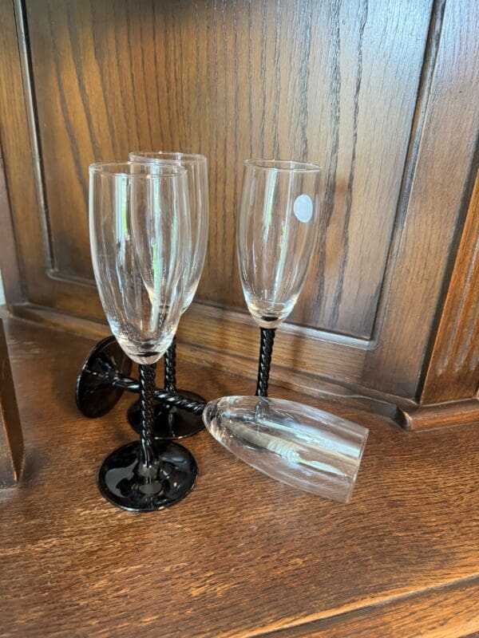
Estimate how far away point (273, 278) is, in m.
0.47
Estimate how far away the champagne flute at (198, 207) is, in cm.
48.5
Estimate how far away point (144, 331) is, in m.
0.39
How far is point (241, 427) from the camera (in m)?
0.44
